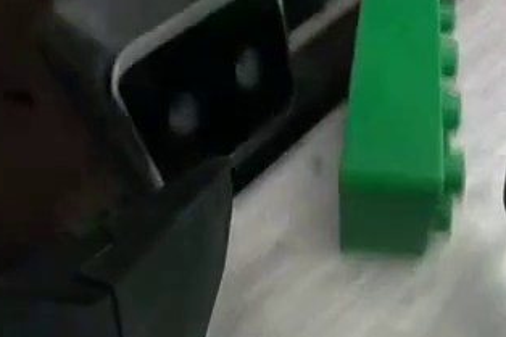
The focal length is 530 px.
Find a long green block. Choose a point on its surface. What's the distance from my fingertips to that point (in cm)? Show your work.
Where the fingertips would meet: pixel (363, 188), depth ≈ 10.9 cm
Long green block: pixel (394, 113), depth ≈ 11.0 cm
Ahead = object depth - fingertip depth = 11.0 - 10.9 = 0.1 cm
Right of the fingertips ≈ 0.7 cm
Down from the fingertips ≈ -1.5 cm
Total distance = sqrt(ahead^2 + right^2 + down^2) = sqrt(0.1^2 + 0.7^2 + (-1.5)^2) = 1.7 cm
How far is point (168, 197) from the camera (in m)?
0.085
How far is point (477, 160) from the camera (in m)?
0.141
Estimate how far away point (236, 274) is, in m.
0.123
